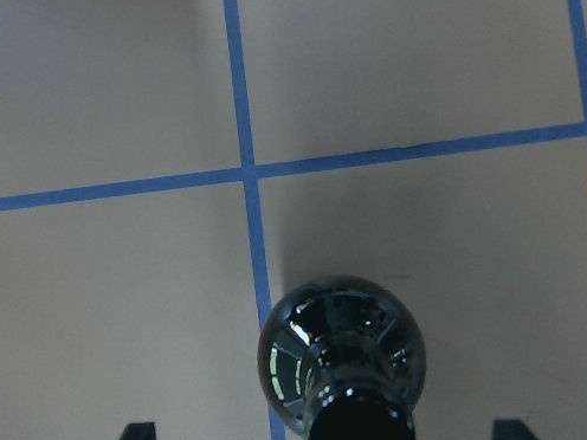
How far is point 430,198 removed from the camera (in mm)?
385

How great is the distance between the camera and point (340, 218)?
0.39m

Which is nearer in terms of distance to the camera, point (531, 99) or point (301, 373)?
point (301, 373)

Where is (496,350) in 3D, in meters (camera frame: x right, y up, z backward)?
(0.139, -0.090, -0.376)

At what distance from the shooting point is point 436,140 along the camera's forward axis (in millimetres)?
388

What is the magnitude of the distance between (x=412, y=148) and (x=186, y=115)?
0.535 feet

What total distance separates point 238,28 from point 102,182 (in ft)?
0.49

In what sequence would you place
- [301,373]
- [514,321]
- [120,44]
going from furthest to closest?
[120,44] → [514,321] → [301,373]

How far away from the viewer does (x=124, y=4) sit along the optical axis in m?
0.40

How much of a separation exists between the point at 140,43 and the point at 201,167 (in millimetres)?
103

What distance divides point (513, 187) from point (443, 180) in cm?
4.8

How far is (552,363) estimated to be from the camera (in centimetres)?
37.4

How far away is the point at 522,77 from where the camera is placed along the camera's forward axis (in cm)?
38.9

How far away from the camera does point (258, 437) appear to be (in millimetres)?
378

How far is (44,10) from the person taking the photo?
1.332 feet

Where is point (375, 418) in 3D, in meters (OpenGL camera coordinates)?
(0.020, -0.049, -0.135)

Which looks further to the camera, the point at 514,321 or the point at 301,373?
the point at 514,321

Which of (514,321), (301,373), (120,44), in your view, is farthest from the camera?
(120,44)

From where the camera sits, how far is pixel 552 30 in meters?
0.39

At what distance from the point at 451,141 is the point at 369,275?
0.11 m

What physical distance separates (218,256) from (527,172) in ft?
0.73

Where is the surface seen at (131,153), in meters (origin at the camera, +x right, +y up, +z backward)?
(-0.117, 0.049, -0.396)

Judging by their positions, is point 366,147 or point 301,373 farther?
point 366,147
